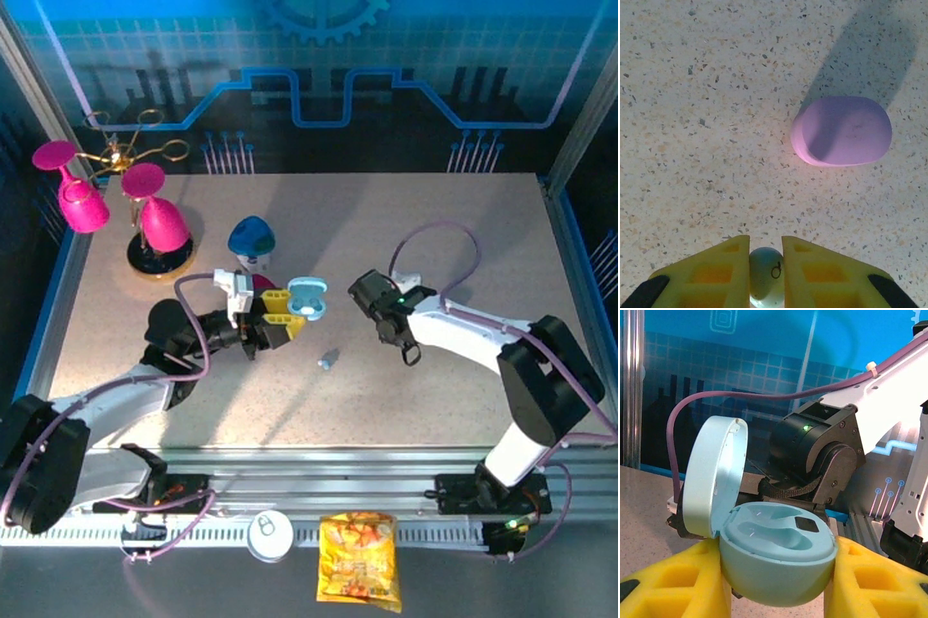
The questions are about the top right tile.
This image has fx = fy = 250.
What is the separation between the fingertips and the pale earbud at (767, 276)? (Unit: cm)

1.0

